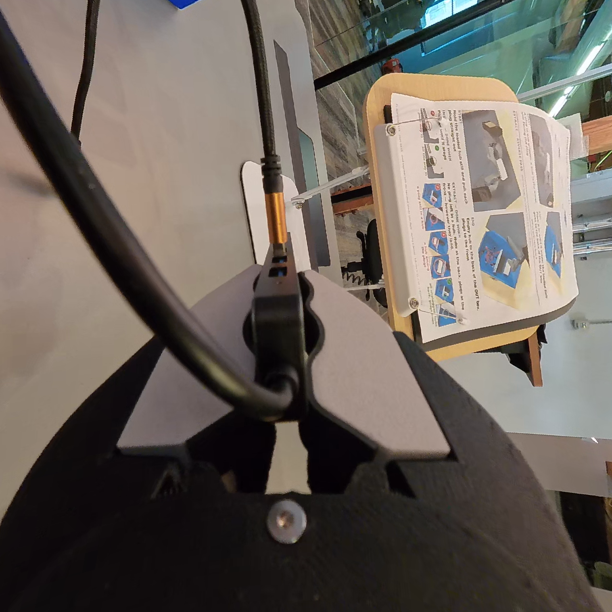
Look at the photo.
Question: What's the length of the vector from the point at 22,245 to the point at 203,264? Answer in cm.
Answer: 15.4 cm.

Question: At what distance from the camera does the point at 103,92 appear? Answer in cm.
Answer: 23.6 cm.

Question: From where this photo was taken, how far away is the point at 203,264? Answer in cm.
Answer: 32.0 cm.

